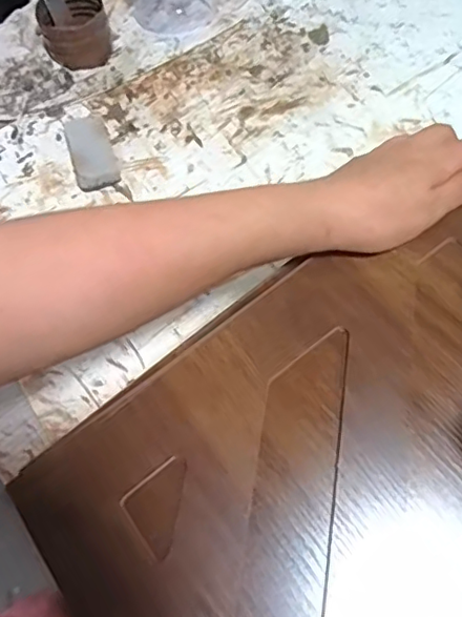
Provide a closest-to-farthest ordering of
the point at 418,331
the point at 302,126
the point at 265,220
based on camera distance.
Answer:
the point at 265,220 → the point at 418,331 → the point at 302,126

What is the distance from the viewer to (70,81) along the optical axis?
0.588 metres

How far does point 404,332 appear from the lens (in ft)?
1.145

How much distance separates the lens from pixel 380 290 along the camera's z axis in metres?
0.355

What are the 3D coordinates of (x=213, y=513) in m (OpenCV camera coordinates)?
(-0.009, 0.103, 0.324)

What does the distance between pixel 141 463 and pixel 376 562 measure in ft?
0.417

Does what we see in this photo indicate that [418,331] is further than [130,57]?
No

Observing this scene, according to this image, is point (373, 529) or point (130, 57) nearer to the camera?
point (373, 529)

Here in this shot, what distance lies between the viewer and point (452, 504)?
12.35 inches

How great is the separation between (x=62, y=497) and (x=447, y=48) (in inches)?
20.75

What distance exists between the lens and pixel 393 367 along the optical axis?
343mm

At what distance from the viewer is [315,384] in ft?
1.120

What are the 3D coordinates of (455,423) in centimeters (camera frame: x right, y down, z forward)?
(12.0, 6.0, 33.0)

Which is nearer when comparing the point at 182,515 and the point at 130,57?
the point at 182,515

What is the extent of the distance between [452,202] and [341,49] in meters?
0.303

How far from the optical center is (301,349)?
0.347m

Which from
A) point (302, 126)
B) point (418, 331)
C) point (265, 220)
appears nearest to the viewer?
point (265, 220)

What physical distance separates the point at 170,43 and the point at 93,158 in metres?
0.154

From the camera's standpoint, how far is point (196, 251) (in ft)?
0.999

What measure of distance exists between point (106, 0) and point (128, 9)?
38 millimetres

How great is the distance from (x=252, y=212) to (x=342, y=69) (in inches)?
13.28

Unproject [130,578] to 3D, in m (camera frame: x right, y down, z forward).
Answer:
(-0.049, 0.131, 0.315)

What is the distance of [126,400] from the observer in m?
0.344
